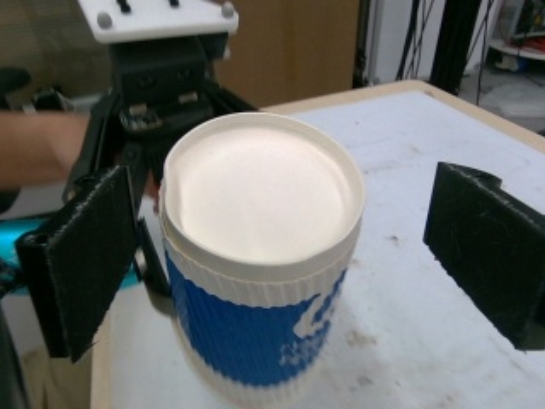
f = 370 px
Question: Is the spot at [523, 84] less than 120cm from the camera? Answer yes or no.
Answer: no

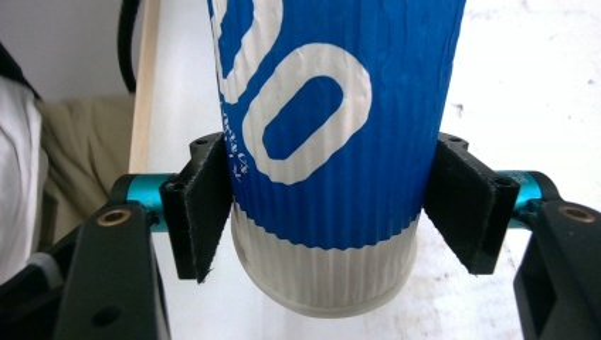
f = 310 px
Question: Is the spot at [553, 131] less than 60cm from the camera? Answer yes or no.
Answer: yes

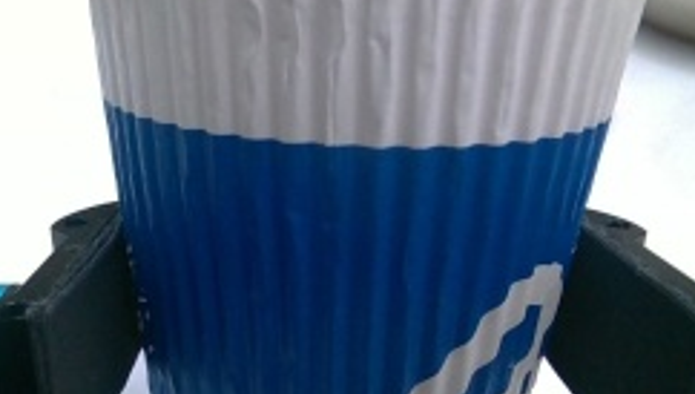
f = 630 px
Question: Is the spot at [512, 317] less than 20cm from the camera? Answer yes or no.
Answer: yes

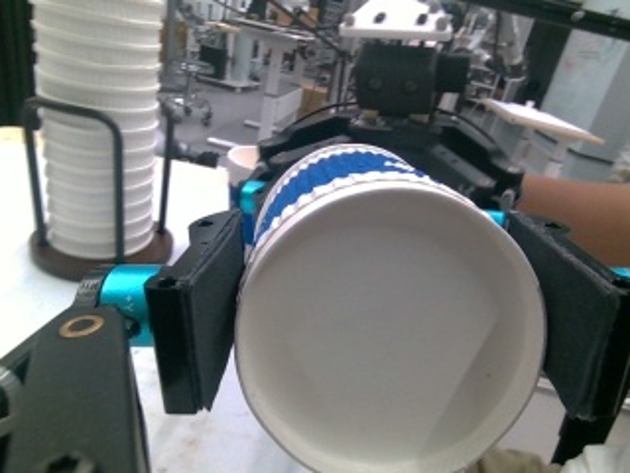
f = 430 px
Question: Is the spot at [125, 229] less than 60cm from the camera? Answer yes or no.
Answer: yes

